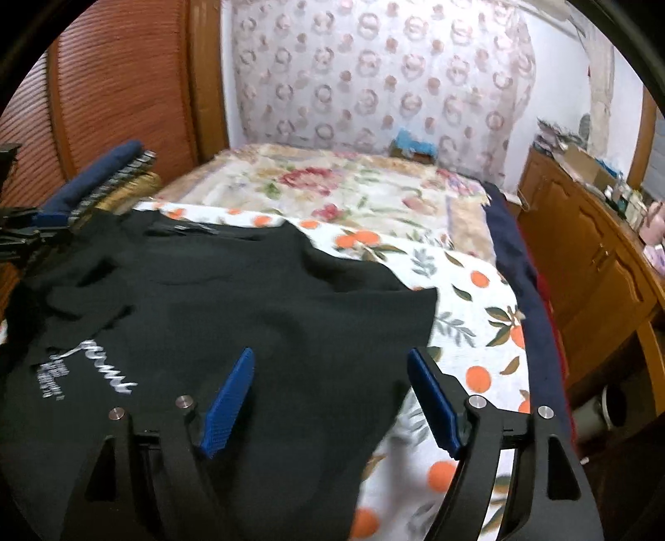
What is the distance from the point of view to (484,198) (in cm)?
99.5

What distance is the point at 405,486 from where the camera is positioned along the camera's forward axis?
0.11 metres

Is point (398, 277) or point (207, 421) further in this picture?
point (398, 277)

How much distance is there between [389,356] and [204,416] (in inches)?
4.50

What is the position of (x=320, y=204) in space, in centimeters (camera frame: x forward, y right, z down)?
(83.8, -3.4, -27.1)

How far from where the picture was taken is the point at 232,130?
193.4cm

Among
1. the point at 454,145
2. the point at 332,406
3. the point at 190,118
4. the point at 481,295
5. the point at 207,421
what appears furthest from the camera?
the point at 454,145

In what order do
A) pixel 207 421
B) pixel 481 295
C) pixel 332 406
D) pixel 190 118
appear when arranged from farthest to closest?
pixel 190 118
pixel 481 295
pixel 332 406
pixel 207 421

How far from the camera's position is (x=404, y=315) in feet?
0.57

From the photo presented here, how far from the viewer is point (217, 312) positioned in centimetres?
17.8

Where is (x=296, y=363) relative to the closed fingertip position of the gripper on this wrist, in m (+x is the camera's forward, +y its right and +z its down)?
(0.020, -0.021, 0.008)

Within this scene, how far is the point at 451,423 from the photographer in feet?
0.22

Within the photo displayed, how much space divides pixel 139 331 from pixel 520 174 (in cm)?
226.4

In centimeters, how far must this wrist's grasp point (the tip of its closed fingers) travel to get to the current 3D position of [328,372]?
2.2

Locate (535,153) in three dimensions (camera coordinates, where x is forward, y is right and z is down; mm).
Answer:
(1245, 1459, -948)

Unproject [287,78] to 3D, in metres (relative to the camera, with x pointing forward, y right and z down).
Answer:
(1.514, -0.334, -1.593)

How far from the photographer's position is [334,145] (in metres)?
1.85

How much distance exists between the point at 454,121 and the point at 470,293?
1847 mm

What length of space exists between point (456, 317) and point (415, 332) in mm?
47

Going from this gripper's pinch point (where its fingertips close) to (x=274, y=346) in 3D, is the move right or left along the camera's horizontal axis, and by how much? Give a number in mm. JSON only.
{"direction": "left", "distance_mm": 36}

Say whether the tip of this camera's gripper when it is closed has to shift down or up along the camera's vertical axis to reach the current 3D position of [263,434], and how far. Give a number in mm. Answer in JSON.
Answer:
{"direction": "down", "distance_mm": 42}

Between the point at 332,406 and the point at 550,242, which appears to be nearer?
the point at 332,406

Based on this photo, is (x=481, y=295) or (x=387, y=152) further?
(x=387, y=152)

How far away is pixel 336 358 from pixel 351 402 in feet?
0.09

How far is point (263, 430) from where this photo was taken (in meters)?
0.12

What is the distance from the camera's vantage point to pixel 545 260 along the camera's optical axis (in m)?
1.18

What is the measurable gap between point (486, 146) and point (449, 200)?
104.6cm
